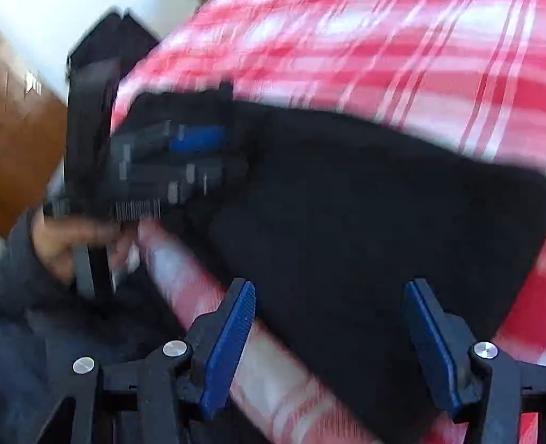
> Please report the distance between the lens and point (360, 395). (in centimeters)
Around 13 cm.
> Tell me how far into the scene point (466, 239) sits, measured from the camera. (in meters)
Around 0.13 m.
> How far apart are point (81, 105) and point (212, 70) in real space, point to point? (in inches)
Around 12 in.
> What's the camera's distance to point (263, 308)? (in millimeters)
Around 186 mm.
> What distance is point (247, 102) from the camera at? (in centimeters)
Around 30 cm.
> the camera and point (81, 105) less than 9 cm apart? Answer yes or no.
No.
